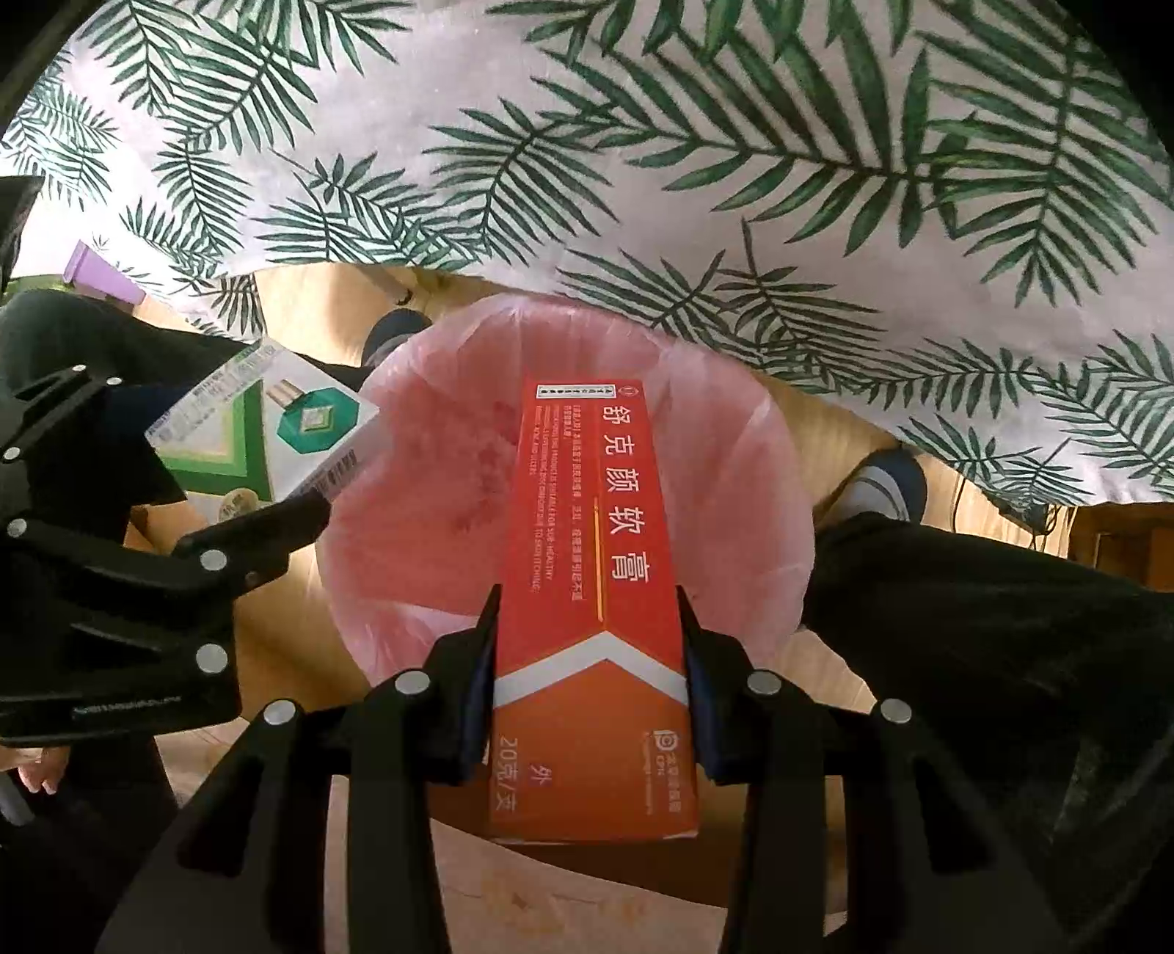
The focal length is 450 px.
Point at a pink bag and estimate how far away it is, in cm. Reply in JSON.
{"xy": [764, 470], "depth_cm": 24.9}
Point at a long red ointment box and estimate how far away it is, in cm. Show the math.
Position in the image: (588, 558)
Edge pixels: (500, 610), (678, 610)
Size in pixels = 678 - 500 = 178 px
Real size ≈ 4.0 cm
Distance = focal length × real size / size in pixels = 450 × 4.0 / 178 = 10.1 cm
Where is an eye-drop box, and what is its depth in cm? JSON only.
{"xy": [272, 434], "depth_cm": 12.4}
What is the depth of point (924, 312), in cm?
12.1
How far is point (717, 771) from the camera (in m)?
0.064
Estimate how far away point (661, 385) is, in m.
0.289
